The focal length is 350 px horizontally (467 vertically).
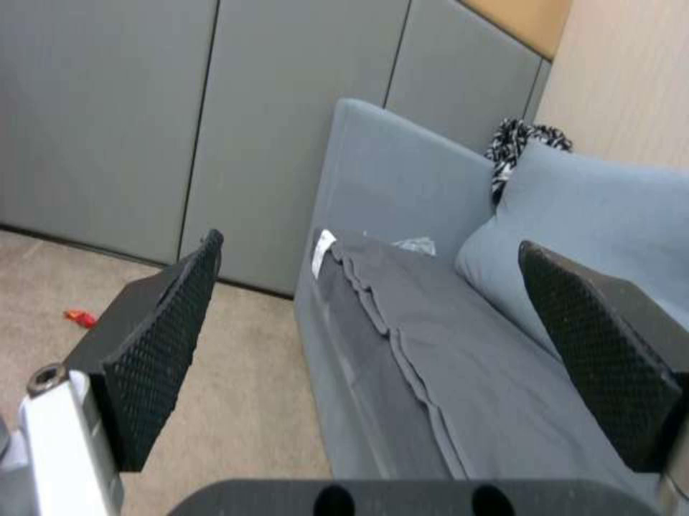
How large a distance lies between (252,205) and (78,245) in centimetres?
50.7

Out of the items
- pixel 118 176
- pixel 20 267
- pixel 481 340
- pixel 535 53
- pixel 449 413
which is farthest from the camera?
pixel 535 53

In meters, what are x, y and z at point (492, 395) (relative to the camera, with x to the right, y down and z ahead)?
(0.194, 0.134, 0.455)

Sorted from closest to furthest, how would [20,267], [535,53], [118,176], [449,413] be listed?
[449,413]
[20,267]
[118,176]
[535,53]

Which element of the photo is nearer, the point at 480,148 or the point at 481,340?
the point at 481,340

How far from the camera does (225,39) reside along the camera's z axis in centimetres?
100.7

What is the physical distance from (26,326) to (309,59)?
2.821 feet

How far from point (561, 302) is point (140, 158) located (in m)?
1.161

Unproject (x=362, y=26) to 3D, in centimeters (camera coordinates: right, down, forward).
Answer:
(6.0, -54.6, 109.3)

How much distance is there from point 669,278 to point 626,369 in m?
0.748

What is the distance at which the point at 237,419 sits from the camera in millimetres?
705

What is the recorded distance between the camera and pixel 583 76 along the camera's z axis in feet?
3.728

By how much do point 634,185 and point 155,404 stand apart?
90.4 cm

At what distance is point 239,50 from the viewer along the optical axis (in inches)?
40.28

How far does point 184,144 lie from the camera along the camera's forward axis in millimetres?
1047

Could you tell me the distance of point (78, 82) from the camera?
94.4cm

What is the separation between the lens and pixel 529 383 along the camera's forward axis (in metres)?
0.529

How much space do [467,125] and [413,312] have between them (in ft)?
2.836

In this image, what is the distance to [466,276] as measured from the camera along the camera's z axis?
3.142ft

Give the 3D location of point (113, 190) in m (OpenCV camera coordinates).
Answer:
(-0.678, -0.151, 1.027)

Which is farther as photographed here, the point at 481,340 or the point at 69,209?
the point at 69,209

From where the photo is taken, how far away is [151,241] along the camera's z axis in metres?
1.088
